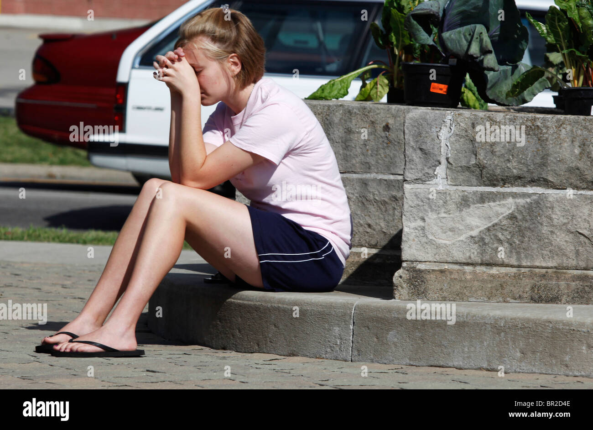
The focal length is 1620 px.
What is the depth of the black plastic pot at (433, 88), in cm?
745.7
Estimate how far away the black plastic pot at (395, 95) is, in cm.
849.2
